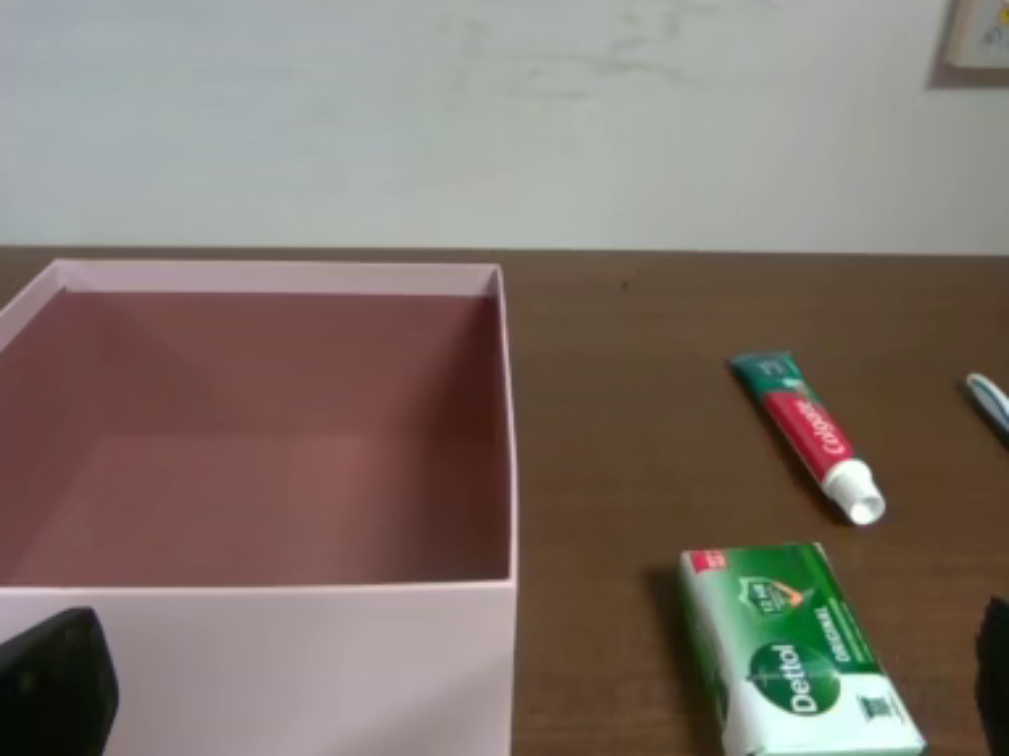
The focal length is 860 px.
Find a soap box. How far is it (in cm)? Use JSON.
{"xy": [820, 728], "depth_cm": 25.2}
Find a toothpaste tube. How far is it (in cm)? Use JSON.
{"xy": [773, 375], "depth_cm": 45.9}
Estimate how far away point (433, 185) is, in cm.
60.8
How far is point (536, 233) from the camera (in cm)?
63.0
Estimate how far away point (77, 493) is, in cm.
37.4
